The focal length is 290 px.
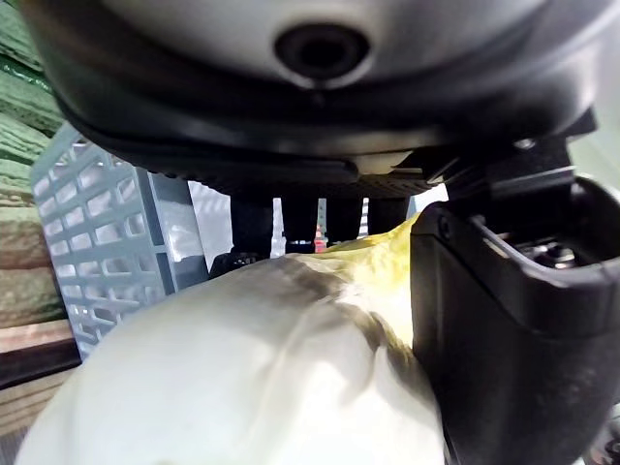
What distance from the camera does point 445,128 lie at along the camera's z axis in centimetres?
5.0

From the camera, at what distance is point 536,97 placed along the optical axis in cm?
4.5

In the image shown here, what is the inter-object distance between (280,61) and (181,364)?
0.215 ft

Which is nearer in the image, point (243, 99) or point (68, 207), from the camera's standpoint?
point (243, 99)

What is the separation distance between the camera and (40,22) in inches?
1.52

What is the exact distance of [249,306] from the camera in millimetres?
80

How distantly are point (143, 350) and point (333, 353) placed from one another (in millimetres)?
47

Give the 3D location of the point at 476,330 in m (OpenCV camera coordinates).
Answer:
(0.030, 0.016, 0.057)

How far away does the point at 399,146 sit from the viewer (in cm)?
5.4

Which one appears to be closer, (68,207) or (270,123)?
(270,123)

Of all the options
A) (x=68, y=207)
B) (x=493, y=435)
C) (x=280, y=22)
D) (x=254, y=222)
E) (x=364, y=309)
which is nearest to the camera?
(x=280, y=22)

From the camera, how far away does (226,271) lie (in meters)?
0.13

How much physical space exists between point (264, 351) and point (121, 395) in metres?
0.03

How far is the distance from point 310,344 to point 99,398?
0.05m

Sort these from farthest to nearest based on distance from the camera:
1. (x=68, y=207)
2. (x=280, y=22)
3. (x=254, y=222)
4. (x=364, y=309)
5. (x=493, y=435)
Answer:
(x=68, y=207) → (x=254, y=222) → (x=364, y=309) → (x=493, y=435) → (x=280, y=22)

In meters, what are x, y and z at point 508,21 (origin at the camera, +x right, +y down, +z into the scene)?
(0.024, -0.029, 0.037)

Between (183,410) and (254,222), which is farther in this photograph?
(254,222)

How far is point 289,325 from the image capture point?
0.246ft

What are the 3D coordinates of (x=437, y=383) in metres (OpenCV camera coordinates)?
(0.029, 0.034, 0.073)

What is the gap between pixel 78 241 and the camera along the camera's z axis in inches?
8.89

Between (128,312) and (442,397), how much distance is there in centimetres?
20.8

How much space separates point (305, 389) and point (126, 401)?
3.9 centimetres

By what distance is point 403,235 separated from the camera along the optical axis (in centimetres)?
13.1
